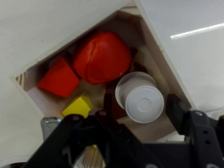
The red block near (60, 78) has a width of 3 cm.
From the viewpoint of this photo, the pod near (144, 105) is 16 cm away.
In camera coordinates, the red block near (60, 78) has a depth of 17 cm.
The image puts the box near (165, 54) at a depth of 15 cm.
